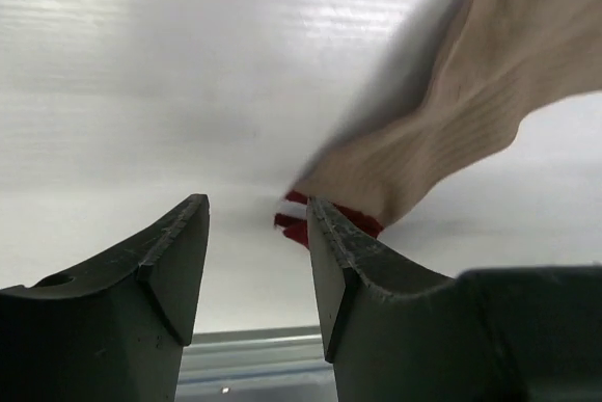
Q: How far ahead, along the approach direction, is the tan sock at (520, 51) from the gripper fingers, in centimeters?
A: Approx. 7.5 cm
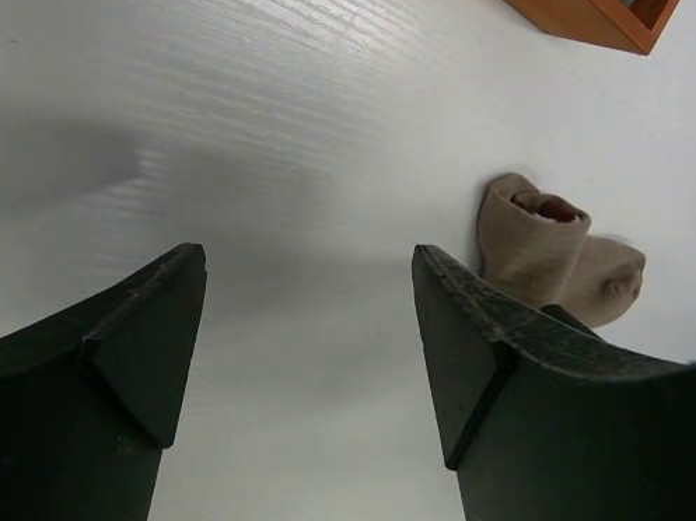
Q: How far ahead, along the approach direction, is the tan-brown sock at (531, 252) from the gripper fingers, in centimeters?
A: Approx. 5.5 cm
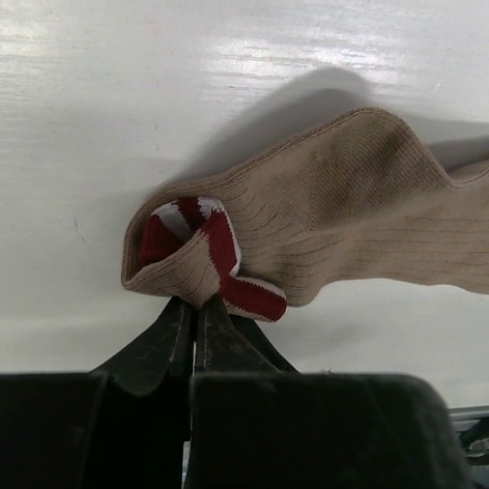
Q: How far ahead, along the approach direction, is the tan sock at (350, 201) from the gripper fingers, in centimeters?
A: Approx. 1.7 cm
